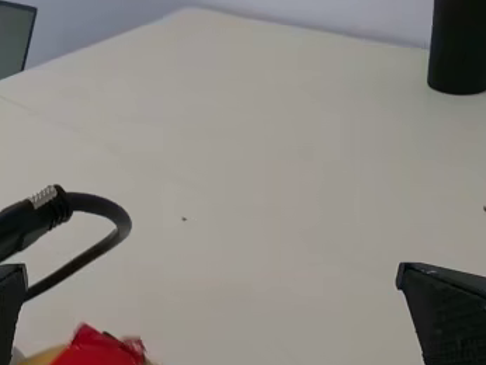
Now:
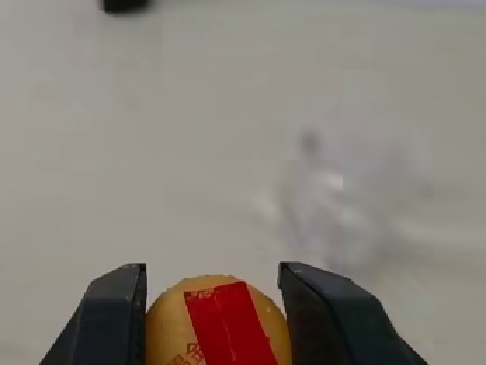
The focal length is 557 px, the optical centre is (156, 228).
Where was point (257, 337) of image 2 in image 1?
on the gripper
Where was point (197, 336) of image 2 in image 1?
moved
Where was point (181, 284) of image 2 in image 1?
moved
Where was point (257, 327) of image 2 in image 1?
on the gripper
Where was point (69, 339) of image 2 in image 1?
on the gripper
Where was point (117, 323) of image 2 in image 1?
on the gripper
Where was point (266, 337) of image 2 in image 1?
on the gripper
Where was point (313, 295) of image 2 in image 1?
on the gripper
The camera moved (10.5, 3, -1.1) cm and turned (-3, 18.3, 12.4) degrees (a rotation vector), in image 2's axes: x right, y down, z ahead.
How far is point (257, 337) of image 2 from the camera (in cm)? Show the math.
In image 1: it moves with the camera, so can't triangulate
Depth ≈ 8.4 cm
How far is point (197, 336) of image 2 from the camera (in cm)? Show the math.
In image 1: it moved, so can't triangulate
Depth ≈ 8.5 cm
